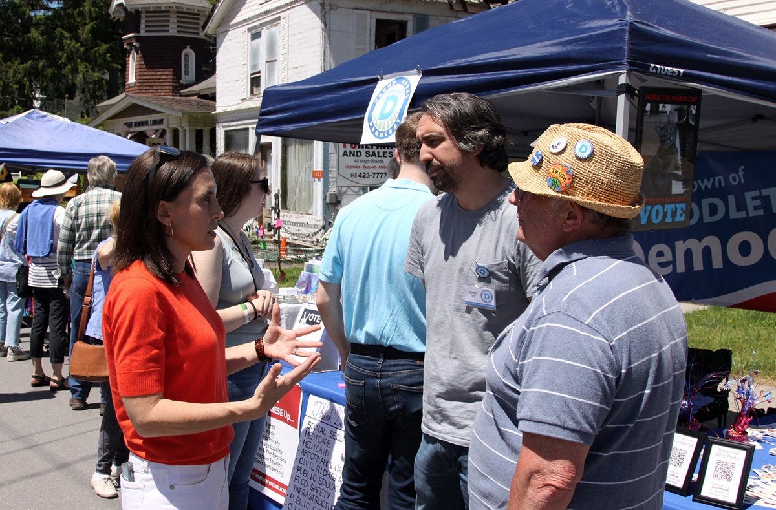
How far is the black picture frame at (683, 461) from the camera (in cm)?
226.6
